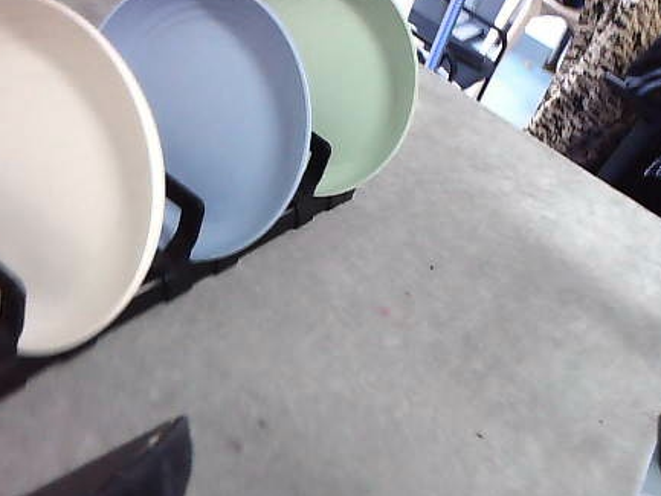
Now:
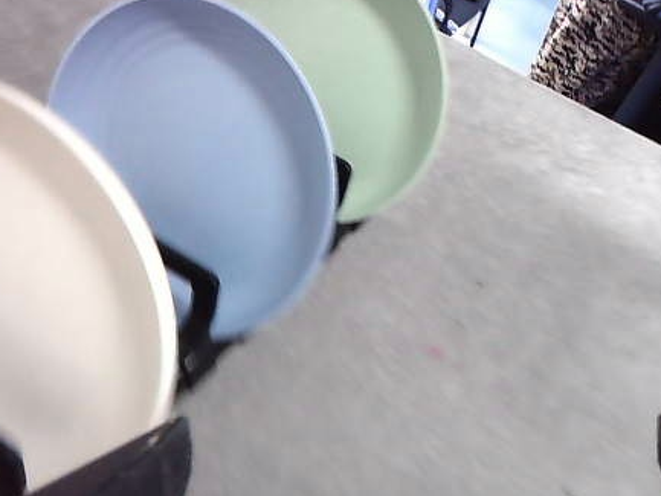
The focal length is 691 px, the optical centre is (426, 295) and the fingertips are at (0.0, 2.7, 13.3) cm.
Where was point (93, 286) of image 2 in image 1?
[103, 178]
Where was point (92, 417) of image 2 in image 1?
[82, 287]
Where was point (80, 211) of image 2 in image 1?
[104, 115]
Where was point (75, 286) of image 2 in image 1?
[88, 177]
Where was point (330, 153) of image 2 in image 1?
[309, 120]
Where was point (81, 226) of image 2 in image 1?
[103, 128]
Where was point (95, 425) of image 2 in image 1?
[83, 294]
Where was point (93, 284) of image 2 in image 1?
[103, 177]
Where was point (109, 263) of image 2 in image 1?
[119, 158]
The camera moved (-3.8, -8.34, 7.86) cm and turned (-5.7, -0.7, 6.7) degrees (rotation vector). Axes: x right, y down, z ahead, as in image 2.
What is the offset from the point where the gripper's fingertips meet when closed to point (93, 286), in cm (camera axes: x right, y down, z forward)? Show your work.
Match in image 1: (103, 178)
Lens distortion: small
Without the rotation = (103, 178) rotated by (5.7, 0.7, -6.7) degrees = (91, 146)
Parallax in y = 146 − 286 = -140 px
Pixels from centre = 146 − 295 = -149 px
Depth = (focal length × move down − pixels from centre × move ahead) / parallax = (691 × (-8.34) − (-149) × 7.86) / (-140) = (-5762.94 − (-1171.14)) / (-140) = -4591.8 / (-140) = 32.8 cm
Right of the camera = (x − centre x) × depth / focal length = (93 − 426) × 32.8 / 691 = -15.8 cm
Down from the camera = (y − centre y) × depth / focal length = (286 − 295) × 32.8 / 691 = -0.4 cm
Offset = (right, down, depth) − fingertips = (-15.8, -0.4, 32.8) − (0.0, 2.7, 13.3) = (-15.8, -3.1, 19.5) cm
Would closing now pinch that exact spot? no
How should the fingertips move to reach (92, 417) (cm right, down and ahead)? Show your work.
Match in image 1: (82, 287)
Lens distortion: small
Without the rotation = (82, 287) rotated by (5.7, 0.7, -6.7) degrees = (89, 258)
Parallax in y = 258 − 417 = -159 px
Pixels from centre = 258 − 295 = -37 px
Depth = (focal length × move down − pixels from centre × move ahead) / parallax = (691 × (-8.34) − (-37) × 7.86) / (-159) = (-5762.94 − (-290.82)) / (-159) = -5472.12 / (-159) = 34.4 cm
Right of the camera = (x − centre x) × depth / focal length = (92 − 426) × 34.4 / 691 = -16.6 cm
Down from the camera = (y − centre y) × depth / focal length = (417 − 295) × 34.4 / 691 = 6.1 cm
Offset = (right, down, depth) − fingertips = (-16.6, 6.1, 34.4) − (0.0, 2.7, 13.3) = (-16.6, 3.4, 21.1) cm
Would closing now pinch that exact spot? no
